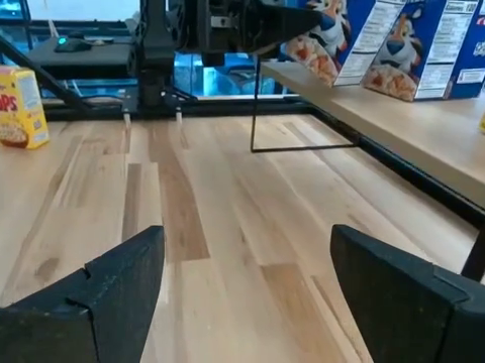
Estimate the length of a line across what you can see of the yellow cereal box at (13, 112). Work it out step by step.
True size ≈ 12.9 cm
Edges: (2, 65), (22, 148)
Apparent size = √((22 − 2)² + (148 − 65)²) = 85 px
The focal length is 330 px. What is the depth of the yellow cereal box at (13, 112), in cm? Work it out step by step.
Distance = focal length × true size ÷ apparent size = 330 × 12.9 ÷ 85 = 50.1 cm
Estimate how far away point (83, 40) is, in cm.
115.0
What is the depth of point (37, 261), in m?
0.312
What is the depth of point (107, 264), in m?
0.076
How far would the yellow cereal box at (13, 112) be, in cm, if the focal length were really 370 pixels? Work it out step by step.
Distance = focal length × true size ÷ apparent size = 370 × 12.9 ÷ 85 = 56.2 cm
